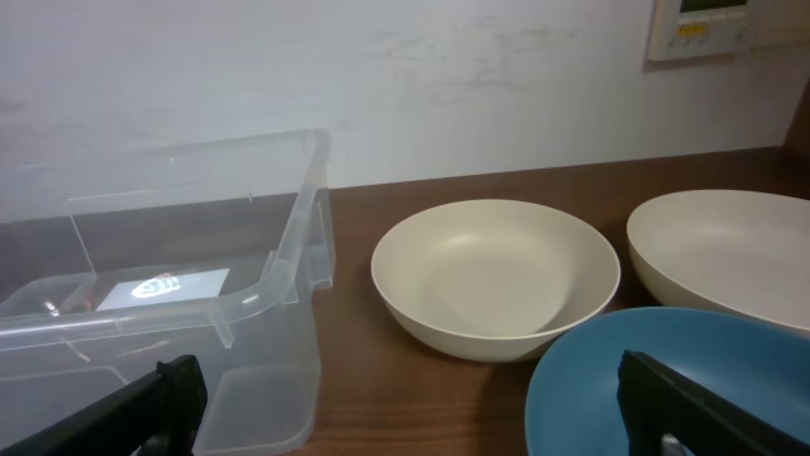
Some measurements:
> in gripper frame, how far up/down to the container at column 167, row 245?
Down: 13.8 centimetres
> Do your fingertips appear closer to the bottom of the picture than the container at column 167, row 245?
Yes
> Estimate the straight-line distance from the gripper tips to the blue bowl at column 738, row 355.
26.8 centimetres
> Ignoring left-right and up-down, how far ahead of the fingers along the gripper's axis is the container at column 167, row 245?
33.3 centimetres
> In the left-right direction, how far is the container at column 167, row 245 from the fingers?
Left: 26.4 centimetres
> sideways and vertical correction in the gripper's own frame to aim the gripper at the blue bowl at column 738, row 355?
Right: 21.0 centimetres and down: 10.7 centimetres
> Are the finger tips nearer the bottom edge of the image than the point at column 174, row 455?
No
